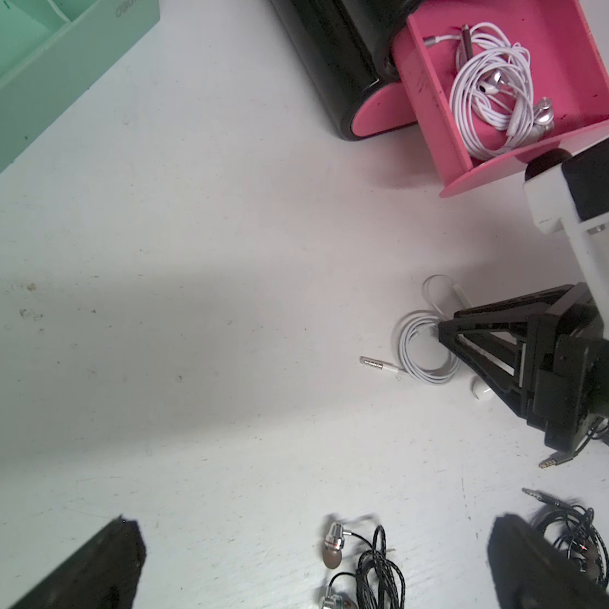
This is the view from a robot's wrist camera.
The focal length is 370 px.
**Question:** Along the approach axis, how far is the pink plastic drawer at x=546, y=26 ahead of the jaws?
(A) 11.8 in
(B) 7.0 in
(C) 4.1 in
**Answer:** (A)

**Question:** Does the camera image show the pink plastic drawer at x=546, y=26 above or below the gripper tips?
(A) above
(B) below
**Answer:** (A)

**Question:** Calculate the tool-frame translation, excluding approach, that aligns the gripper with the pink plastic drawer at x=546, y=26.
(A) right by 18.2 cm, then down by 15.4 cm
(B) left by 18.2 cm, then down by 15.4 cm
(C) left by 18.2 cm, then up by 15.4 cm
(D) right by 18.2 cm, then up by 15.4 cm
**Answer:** (D)

